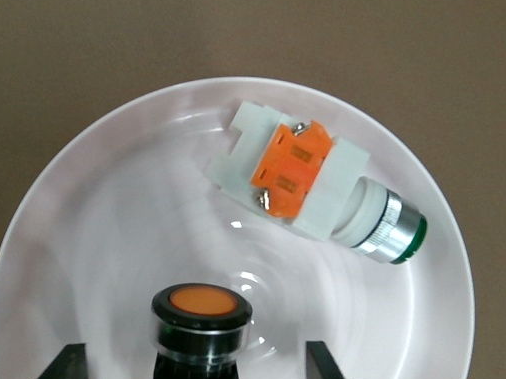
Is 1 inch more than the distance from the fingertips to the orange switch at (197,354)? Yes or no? No.
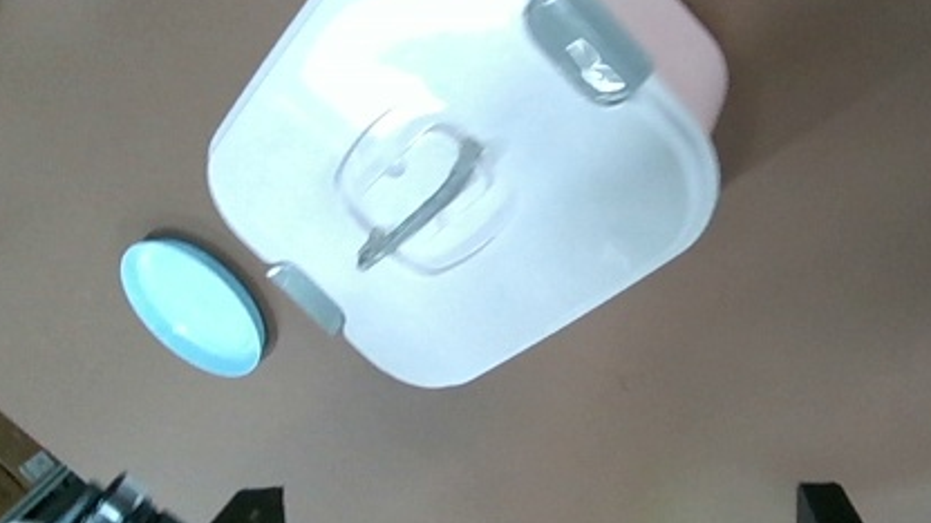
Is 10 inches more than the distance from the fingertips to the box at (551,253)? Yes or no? No.
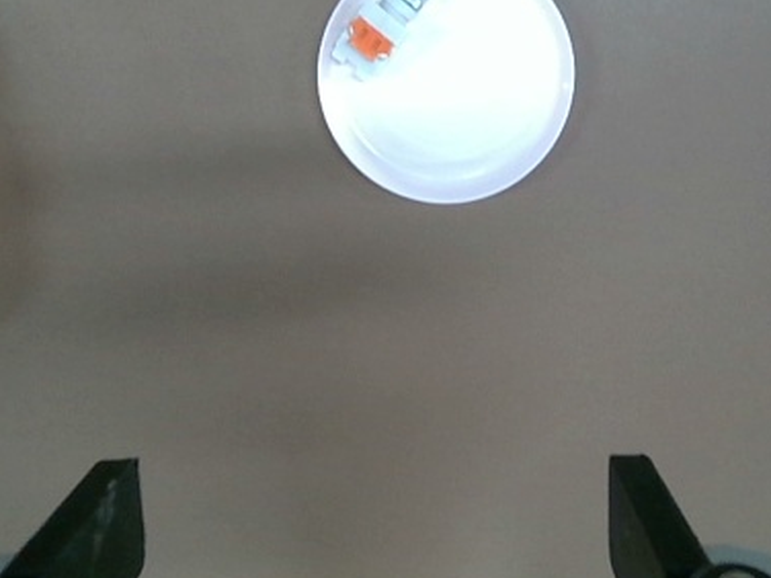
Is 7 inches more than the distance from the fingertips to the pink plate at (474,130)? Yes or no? No.
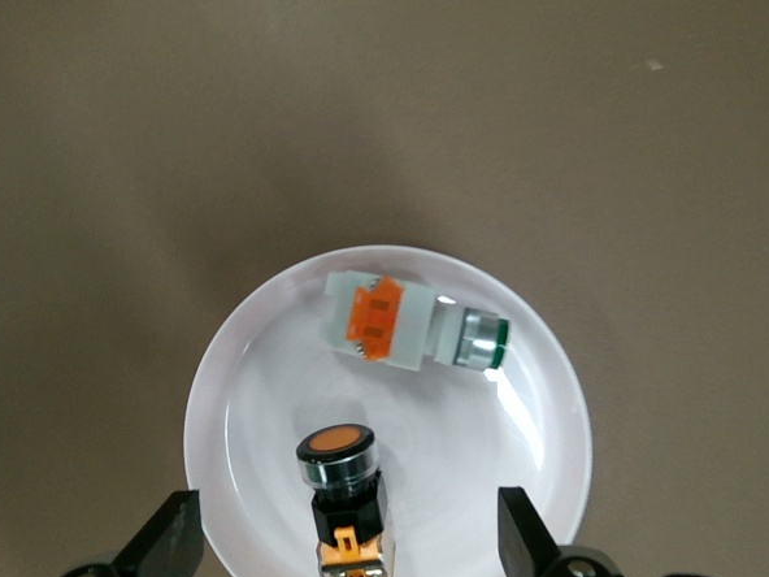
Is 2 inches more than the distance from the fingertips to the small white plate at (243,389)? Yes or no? No.
